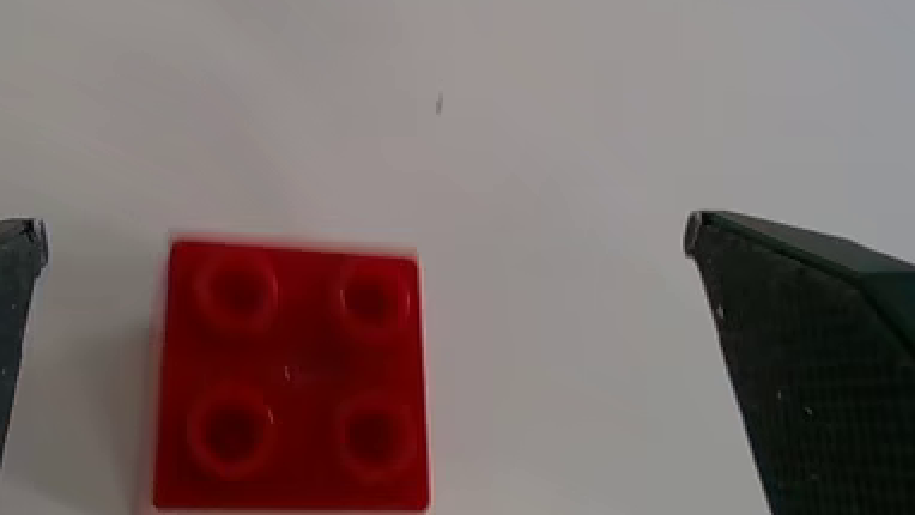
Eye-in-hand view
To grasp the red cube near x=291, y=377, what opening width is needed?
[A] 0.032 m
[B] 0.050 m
[A] 0.032 m

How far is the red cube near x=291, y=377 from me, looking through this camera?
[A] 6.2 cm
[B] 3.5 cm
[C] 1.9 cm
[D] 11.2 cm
[D] 11.2 cm

